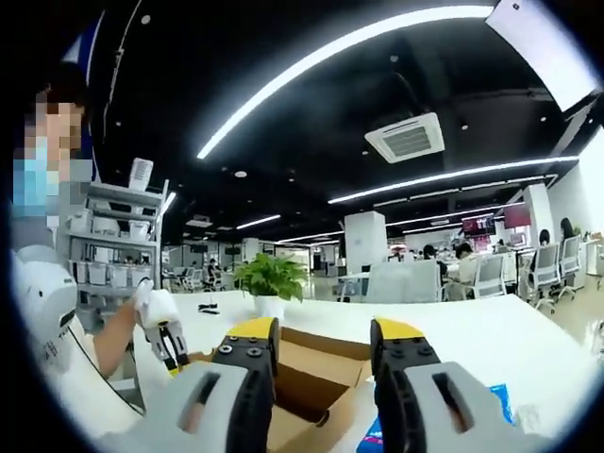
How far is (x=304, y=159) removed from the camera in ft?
10.169

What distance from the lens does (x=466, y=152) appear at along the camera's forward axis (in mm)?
2538

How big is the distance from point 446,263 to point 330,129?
8.030 feet

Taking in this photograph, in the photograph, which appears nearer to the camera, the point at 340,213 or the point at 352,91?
the point at 352,91

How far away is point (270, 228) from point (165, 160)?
3.293 meters

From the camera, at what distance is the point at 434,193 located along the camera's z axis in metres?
4.207

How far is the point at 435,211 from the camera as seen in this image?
4.765 metres

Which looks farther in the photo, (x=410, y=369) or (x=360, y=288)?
(x=360, y=288)

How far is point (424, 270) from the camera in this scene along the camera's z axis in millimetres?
1053

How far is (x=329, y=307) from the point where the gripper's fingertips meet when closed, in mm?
1100

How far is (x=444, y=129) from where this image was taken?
2157mm

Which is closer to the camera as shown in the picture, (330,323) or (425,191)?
(330,323)

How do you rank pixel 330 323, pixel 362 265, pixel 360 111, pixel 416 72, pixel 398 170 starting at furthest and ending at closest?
pixel 362 265
pixel 398 170
pixel 360 111
pixel 416 72
pixel 330 323

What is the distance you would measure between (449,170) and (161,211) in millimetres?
4687

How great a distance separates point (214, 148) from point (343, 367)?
10.404 feet

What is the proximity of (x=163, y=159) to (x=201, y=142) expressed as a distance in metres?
0.961

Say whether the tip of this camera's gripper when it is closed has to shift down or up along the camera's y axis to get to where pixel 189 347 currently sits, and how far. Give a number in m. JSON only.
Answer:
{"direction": "down", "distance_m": 0.319}

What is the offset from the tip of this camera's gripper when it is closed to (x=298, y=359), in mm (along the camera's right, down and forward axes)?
(-52, 209, 217)

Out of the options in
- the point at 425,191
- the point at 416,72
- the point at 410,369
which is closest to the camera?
the point at 410,369

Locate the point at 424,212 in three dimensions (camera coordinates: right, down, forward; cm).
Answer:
(287.5, -47.4, 488.3)

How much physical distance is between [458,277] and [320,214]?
12.509 feet

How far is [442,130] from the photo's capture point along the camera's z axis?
2186mm

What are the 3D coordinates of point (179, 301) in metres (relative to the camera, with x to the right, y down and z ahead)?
(-0.996, 0.512, 1.105)

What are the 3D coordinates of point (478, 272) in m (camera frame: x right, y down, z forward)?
(1.888, 0.499, 1.764)

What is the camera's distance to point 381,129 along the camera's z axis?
82.36 inches

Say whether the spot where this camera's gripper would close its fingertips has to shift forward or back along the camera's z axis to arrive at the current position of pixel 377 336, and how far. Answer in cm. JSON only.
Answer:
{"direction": "back", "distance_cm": 3.6}

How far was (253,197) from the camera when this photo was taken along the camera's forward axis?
4375mm
